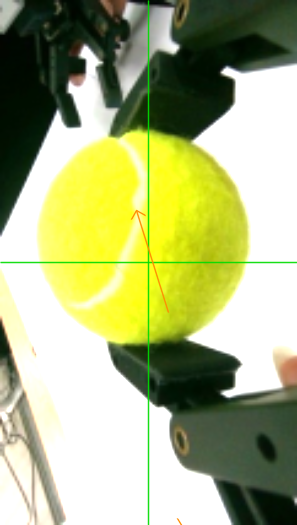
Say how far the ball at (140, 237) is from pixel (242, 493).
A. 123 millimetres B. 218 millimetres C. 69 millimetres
C
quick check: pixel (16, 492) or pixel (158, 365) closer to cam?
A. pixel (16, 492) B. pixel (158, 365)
B
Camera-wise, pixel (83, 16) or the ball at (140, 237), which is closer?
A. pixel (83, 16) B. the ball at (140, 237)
B
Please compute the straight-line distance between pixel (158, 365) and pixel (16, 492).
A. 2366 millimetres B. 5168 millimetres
A
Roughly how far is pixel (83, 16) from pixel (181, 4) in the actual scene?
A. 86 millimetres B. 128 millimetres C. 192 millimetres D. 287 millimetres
D
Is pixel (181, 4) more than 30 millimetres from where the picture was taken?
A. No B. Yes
B
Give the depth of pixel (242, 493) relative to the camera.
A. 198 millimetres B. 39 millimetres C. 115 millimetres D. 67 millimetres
D
